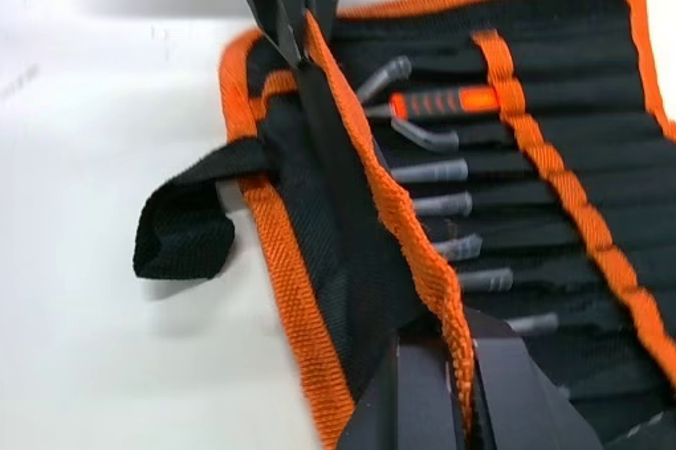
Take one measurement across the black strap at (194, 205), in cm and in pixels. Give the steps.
Real size ≈ 2.0 cm
Endpoints: (159, 188), (233, 225)
Apparent size = √((233 − 159)² + (225 − 188)²) = 83 px
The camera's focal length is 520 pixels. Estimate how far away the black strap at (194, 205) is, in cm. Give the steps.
Depth = focal length × real size ÷ apparent size = 520 × 2.0 ÷ 83 = 12.5 cm
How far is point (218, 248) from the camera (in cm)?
12.9
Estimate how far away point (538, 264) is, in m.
0.15
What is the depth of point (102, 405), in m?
0.11
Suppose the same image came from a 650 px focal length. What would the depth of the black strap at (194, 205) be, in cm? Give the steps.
Depth = focal length × real size ÷ apparent size = 650 × 2.0 ÷ 83 = 15.7 cm
